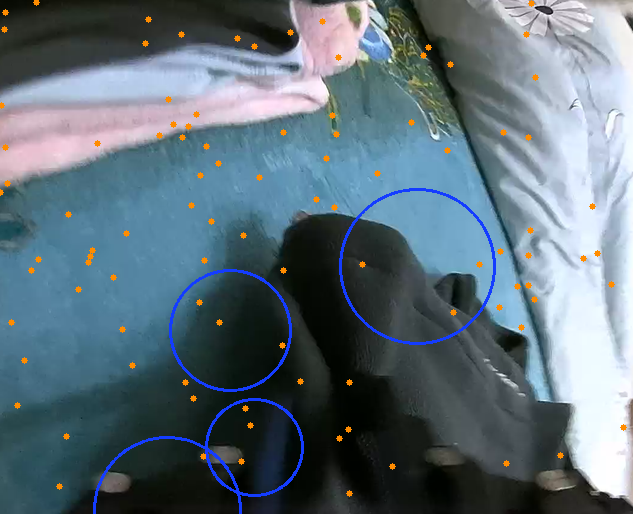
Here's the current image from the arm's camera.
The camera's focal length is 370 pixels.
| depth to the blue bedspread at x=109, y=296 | 14.1 centimeters. |
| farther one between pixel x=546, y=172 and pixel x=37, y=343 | Pixel x=546, y=172. |
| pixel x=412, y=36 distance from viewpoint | 42.2 centimeters. |
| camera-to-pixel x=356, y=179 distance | 26.2 centimeters. |
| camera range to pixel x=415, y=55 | 40.3 centimeters. |
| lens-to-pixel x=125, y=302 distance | 14.5 centimeters. |
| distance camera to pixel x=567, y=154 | 37.2 centimeters. |
